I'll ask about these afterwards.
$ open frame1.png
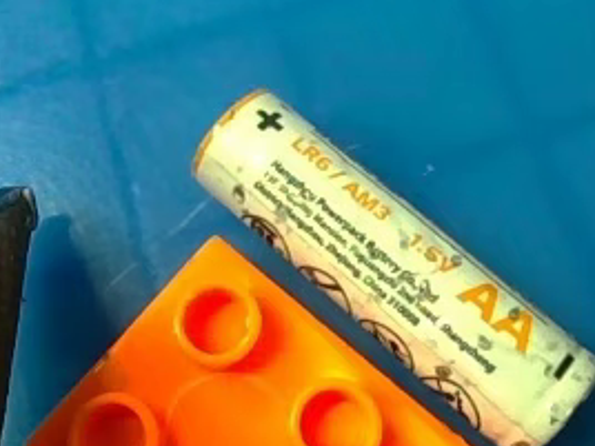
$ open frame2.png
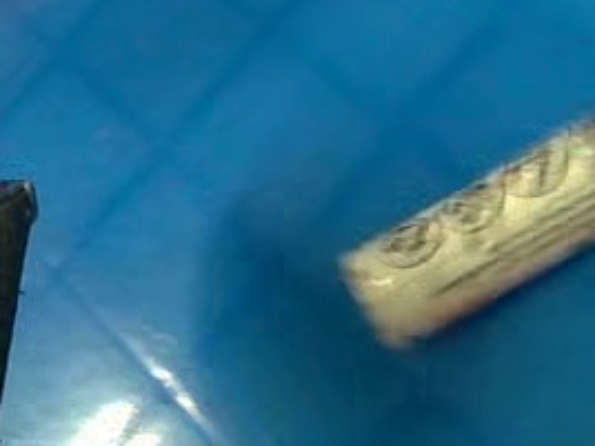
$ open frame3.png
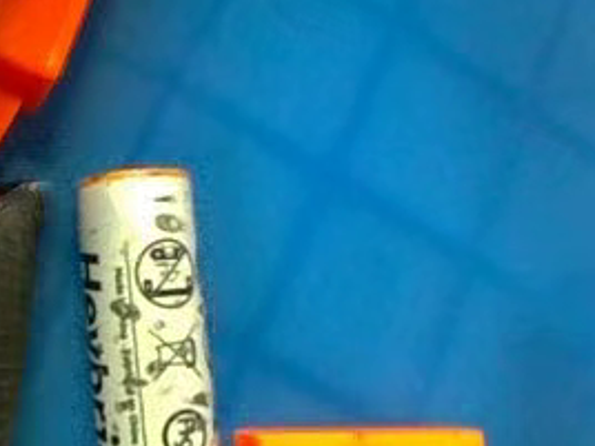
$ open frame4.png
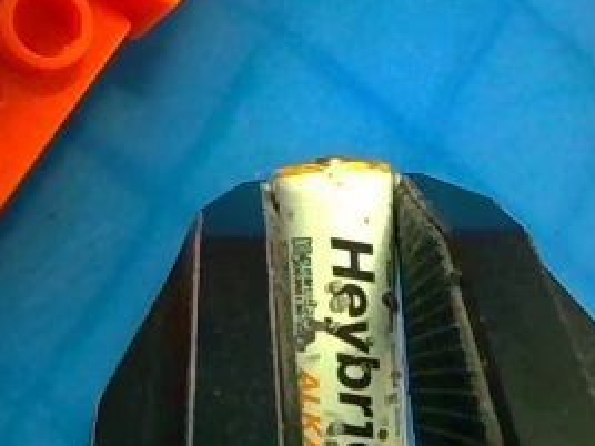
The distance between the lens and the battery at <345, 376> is ten centimetres.
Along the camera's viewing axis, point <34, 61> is nine centimetres out.
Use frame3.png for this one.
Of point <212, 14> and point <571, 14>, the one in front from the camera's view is point <212, 14>.
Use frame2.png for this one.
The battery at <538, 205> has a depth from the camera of eleven centimetres.
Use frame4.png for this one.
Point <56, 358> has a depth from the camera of ten centimetres.
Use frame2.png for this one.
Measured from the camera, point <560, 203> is eleven centimetres away.
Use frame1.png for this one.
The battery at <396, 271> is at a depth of ten centimetres.
